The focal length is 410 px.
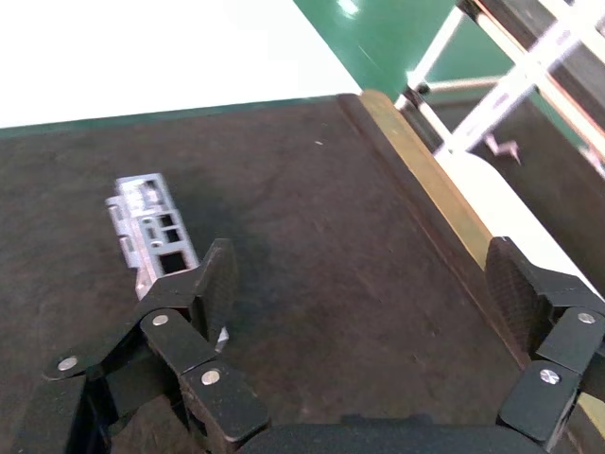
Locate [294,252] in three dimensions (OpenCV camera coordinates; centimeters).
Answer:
(-0.6, 2.0, 32.2)

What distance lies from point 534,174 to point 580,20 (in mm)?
904

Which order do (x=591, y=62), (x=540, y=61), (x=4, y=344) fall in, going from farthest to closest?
(x=591, y=62) → (x=540, y=61) → (x=4, y=344)

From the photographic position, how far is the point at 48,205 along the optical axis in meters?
0.268

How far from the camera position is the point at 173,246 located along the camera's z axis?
260 mm

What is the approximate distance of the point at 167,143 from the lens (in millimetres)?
320

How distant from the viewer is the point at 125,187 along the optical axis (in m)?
0.273

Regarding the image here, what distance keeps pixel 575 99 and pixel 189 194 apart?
815mm

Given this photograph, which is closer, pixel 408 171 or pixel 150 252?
pixel 150 252

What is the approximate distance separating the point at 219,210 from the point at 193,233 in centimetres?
2.7

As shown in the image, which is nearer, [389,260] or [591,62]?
[389,260]

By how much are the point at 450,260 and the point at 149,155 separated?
273 millimetres

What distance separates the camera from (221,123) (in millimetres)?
347

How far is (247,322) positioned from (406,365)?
13.1 centimetres

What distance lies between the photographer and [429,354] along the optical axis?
0.329 m

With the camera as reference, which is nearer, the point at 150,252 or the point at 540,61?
the point at 150,252

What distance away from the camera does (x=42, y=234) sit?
0.851ft

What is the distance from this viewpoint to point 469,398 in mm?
324

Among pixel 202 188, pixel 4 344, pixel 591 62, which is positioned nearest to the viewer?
pixel 4 344

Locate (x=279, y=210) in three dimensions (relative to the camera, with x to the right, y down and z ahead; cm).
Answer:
(-1.8, -1.3, 33.3)

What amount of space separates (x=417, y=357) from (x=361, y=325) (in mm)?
54

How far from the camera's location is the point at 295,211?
1.111ft

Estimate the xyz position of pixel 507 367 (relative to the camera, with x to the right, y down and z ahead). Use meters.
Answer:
(0.183, 0.126, 0.351)
